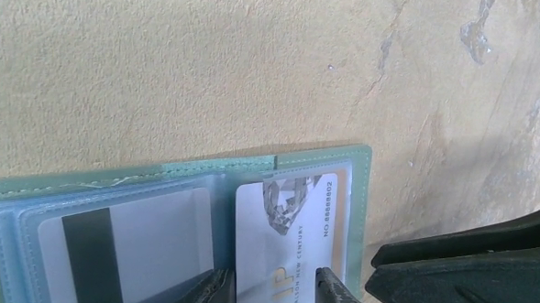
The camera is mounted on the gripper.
To keep the striped card at (93, 262) in the shot while discarding one half, left or right, which half goes? Answer in JSON.
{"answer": "right"}
If the striped card at (93, 262) and the white VIP card at (290, 226) swapped places, on which side of the white VIP card at (290, 226) would the striped card at (93, 262) then be in the image, left or right? Answer in JSON.
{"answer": "right"}
